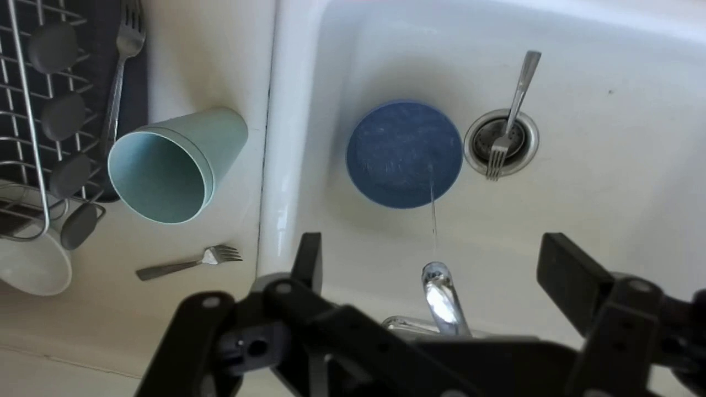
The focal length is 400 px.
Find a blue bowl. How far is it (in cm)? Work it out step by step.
Pixel: (404, 155)
Edge pixels: (346, 154), (463, 154)
Span in the image = 463 − 346 = 117 px
Real span ≈ 16.9 cm
Distance = focal length × real span / span in the image = 400 × 16.9 / 117 = 57.8 cm
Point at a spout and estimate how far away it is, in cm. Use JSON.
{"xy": [445, 302], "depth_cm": 37.9}
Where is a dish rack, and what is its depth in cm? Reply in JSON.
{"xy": [55, 115], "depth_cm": 39.0}
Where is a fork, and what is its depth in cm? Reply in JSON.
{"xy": [511, 118], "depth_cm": 61.6}
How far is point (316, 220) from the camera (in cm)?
64.4
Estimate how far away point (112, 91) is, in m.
0.434
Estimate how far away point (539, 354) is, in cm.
9.1
